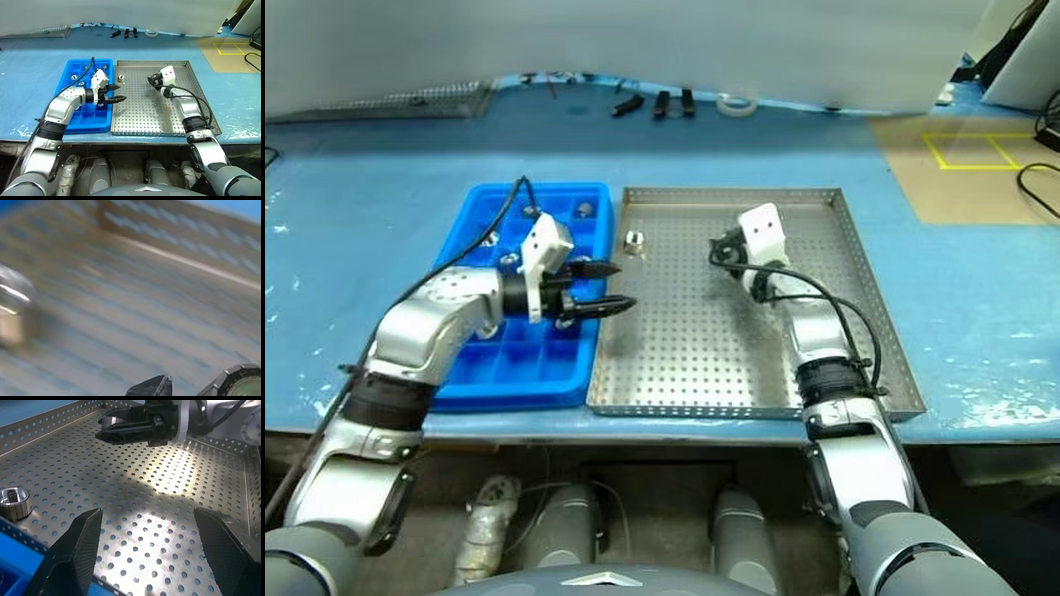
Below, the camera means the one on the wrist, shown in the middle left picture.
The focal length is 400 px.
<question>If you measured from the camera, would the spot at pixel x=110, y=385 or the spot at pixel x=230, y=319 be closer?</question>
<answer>The spot at pixel x=110, y=385</answer>
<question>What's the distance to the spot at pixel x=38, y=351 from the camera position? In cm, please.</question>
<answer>20.2 cm</answer>
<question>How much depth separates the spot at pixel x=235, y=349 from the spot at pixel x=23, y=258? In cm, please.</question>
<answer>3.8 cm</answer>
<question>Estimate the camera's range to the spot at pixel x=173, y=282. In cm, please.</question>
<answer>24.9 cm</answer>
